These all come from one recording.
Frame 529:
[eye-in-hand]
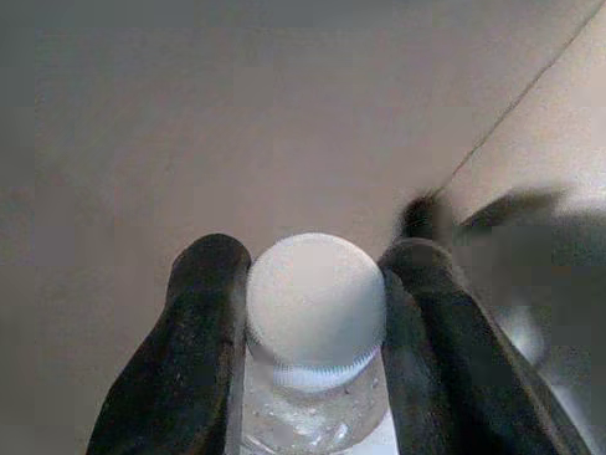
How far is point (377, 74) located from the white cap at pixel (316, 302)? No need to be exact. About 0.56 m.
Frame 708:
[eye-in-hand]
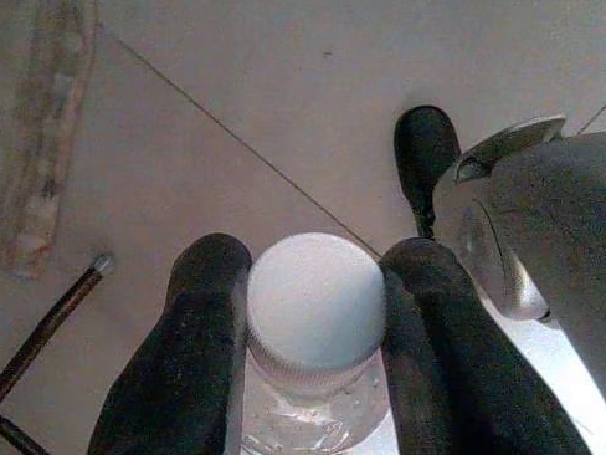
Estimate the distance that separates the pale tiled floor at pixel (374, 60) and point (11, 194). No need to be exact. About 0.51 m.
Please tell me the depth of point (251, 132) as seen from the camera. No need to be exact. About 0.63 m.
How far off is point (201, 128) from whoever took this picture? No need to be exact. About 0.64 m.
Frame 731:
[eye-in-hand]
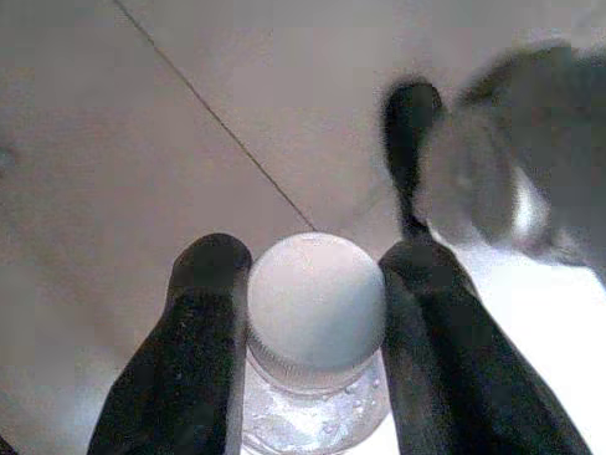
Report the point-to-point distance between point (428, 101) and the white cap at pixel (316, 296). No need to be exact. About 0.52 m.
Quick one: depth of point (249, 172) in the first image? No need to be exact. About 0.64 m.
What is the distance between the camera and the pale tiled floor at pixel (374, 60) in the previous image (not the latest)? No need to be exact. About 0.60 m.
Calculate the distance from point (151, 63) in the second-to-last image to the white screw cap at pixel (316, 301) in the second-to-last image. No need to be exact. About 0.61 m.
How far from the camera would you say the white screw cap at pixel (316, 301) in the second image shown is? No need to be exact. About 0.09 m.
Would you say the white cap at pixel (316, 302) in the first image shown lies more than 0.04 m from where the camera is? Yep.
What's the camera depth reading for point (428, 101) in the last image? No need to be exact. About 0.57 m.
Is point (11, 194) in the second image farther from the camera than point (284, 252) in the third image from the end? Yep.
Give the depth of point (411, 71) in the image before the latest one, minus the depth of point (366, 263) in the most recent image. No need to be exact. 0.51 m.
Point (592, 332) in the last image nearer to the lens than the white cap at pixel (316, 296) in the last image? Nope.
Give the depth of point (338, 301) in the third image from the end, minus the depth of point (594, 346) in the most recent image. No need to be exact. -0.54 m.
